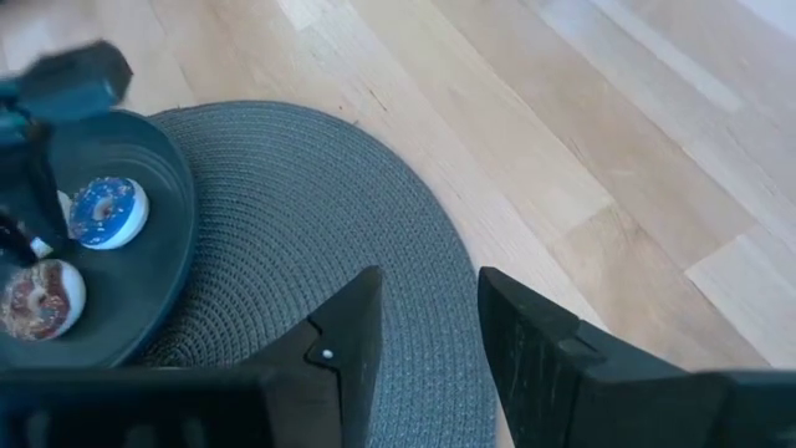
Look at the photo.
Counting only the direction the gripper points, the dark plate near (115, 144) is ahead of the jaw tips by 193 mm.
In the eye-in-hand camera, the up/down gap between the gripper's aim and the dark plate near (115, 144) is 8 mm up.
The horizontal offset in the image from the tool tip to the dark plate near (115, 144) is 214 mm to the left.
